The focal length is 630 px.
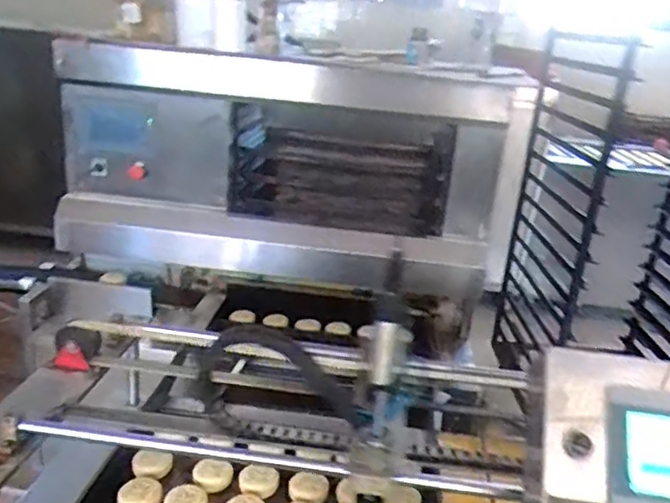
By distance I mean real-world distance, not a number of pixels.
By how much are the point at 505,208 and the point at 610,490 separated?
7.111 feet

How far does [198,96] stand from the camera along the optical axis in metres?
1.755

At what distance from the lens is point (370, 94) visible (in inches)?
82.90

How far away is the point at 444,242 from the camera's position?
6.077ft

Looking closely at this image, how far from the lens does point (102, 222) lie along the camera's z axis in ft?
5.911

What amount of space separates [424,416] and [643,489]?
2.186ft

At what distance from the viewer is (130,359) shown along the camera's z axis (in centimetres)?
127.5

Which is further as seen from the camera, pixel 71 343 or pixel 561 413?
pixel 71 343

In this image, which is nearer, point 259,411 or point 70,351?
point 70,351

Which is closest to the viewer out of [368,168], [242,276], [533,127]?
[242,276]

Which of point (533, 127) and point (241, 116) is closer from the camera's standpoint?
point (241, 116)

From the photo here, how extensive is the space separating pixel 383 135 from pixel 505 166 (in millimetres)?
777

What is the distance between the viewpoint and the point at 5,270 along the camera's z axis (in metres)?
1.985

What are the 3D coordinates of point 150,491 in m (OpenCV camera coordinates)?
(-0.321, 0.417, 1.095)

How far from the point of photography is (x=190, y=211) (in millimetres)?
1870

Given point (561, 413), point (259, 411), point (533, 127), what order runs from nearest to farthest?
point (561, 413) < point (259, 411) < point (533, 127)

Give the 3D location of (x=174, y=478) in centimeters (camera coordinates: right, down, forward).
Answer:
(-30.5, 43.2, 119.8)

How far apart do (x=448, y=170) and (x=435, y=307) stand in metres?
0.429

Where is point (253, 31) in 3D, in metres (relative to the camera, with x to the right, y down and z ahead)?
(-0.252, -0.681, 1.941)

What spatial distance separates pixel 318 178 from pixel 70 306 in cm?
85.4

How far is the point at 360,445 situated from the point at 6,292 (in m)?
1.476

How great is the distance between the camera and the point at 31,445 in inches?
36.38

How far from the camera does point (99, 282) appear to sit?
1.847m
